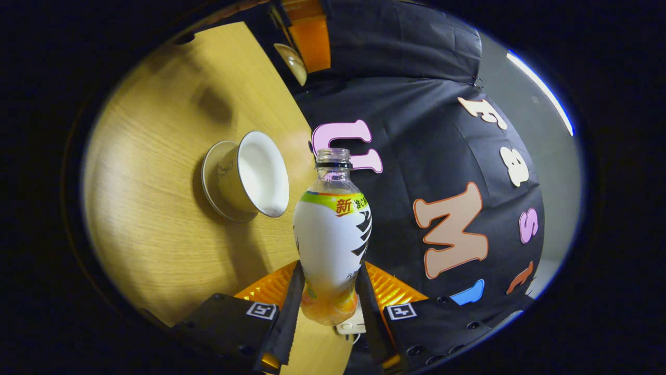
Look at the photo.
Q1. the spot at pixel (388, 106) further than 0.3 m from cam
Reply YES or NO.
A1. YES

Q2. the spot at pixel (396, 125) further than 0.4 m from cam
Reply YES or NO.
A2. YES

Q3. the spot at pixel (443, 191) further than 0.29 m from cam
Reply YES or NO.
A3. YES

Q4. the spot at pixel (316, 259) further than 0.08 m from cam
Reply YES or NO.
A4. YES

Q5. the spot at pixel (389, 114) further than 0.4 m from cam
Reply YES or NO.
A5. YES

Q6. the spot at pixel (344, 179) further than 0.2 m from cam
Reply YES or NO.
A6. NO

